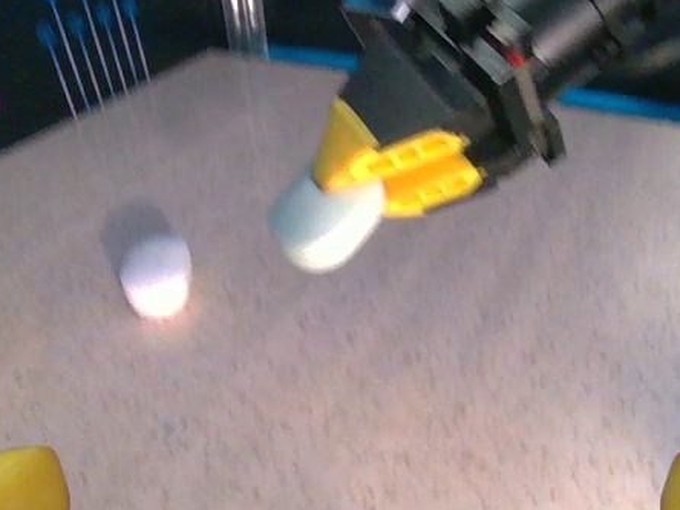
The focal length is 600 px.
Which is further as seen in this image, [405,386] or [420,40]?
[405,386]

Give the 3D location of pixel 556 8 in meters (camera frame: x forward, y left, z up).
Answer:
(0.236, -0.087, 0.098)

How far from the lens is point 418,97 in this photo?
0.239m

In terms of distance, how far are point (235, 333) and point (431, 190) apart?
152mm

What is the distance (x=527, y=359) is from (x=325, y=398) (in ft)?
0.379

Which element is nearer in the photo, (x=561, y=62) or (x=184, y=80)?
(x=561, y=62)

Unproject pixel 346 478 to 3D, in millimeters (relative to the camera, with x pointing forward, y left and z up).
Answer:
(278, -3, -105)

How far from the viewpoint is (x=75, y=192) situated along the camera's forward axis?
50.8 cm

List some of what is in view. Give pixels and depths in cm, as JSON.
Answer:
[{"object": "white case", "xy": [153, 273], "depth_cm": 36.9}, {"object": "mint case", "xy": [325, 224], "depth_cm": 25.3}]

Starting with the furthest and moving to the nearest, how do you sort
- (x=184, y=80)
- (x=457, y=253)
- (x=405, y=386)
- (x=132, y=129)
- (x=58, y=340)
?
(x=184, y=80) → (x=132, y=129) → (x=457, y=253) → (x=58, y=340) → (x=405, y=386)

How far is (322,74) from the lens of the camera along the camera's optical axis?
2.316 ft

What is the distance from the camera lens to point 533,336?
1.135 ft

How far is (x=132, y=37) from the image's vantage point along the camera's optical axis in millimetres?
677

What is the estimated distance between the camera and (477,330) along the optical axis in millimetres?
352

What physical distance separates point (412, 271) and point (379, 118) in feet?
0.564

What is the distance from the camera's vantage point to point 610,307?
362mm

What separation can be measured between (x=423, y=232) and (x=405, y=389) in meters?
0.150

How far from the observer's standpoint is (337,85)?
0.677m
